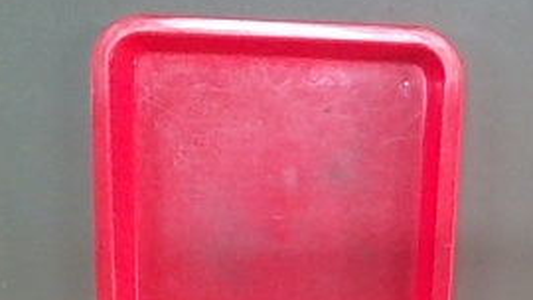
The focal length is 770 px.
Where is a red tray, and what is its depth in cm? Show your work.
Location: (277, 160)
Endpoints: (96, 233), (451, 249)
Span in the image = sqrt((451 - 96)^2 + (249 - 233)^2) = 355 px
True span: about 26.2 cm
Distance = focal length * true span / span in the image = 770 * 26.2 / 355 = 56.8 cm
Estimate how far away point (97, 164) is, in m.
0.55
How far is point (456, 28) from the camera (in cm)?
56.5
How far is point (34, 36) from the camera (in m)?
0.56
